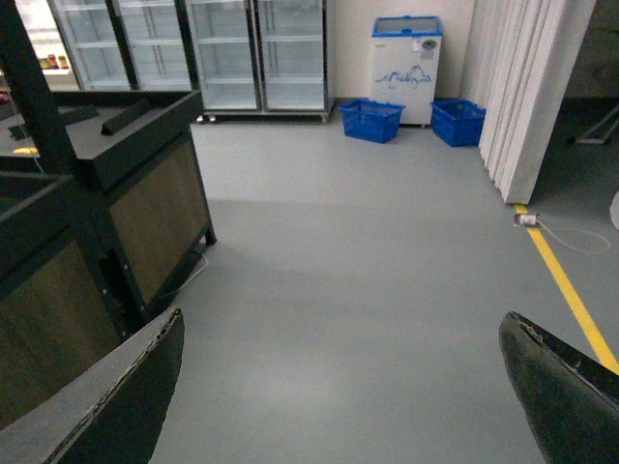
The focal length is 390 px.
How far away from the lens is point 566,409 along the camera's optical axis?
0.077 meters

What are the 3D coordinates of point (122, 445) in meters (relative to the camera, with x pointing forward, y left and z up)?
(0.074, 0.036, -0.040)

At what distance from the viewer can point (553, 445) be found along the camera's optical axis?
81mm

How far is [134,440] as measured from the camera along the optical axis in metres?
0.077

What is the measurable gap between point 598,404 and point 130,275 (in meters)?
1.184

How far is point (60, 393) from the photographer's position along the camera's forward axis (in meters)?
0.069

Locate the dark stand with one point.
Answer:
(146,207)

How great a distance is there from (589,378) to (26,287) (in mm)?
969

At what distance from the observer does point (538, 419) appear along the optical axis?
8.5 cm

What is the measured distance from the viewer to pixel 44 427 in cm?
6.1

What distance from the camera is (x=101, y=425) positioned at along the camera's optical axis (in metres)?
0.067

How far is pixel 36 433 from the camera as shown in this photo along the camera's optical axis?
2.37 inches

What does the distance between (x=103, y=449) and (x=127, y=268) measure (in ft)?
3.705

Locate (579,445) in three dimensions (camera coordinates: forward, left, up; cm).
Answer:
(7.4, -5.3, -4.1)
